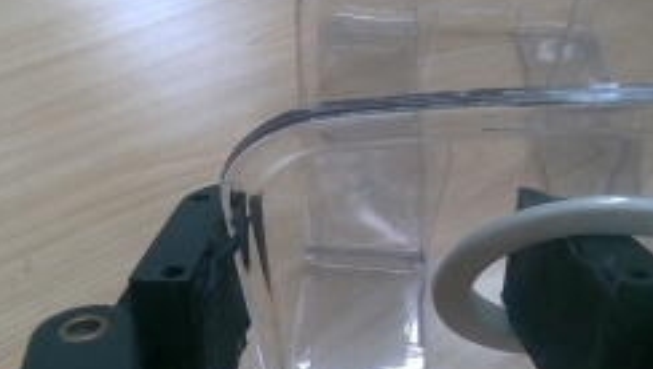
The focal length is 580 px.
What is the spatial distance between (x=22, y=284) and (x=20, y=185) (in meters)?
0.053

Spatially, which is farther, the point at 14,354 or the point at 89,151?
the point at 89,151

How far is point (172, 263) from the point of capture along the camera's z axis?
8.0cm

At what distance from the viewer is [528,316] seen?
0.098 m

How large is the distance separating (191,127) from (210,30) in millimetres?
76

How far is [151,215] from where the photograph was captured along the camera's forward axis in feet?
0.801

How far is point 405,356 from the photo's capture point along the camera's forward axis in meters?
0.196

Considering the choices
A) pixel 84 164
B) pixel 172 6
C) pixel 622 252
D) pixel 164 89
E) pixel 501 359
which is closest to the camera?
pixel 622 252

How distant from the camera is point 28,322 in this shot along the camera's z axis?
213mm

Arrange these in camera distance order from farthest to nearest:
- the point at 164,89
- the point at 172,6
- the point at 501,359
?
the point at 172,6 > the point at 164,89 > the point at 501,359

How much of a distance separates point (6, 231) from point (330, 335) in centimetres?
14.4

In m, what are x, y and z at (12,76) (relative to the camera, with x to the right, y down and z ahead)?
(-0.161, -0.055, 0.307)

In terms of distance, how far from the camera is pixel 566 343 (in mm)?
86

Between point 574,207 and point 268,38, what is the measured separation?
258mm

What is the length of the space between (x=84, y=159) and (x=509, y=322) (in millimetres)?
217

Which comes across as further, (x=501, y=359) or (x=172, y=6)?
(x=172, y=6)

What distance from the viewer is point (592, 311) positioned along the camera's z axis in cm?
7.9

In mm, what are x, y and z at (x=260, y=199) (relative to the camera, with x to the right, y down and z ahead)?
(-11, 3, 97)

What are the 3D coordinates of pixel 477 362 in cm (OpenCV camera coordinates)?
(5.3, 6.3, 19.8)

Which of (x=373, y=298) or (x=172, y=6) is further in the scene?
(x=172, y=6)

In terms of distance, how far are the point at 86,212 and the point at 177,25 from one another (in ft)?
0.435

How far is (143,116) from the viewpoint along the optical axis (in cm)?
28.5

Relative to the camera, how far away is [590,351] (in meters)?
0.079
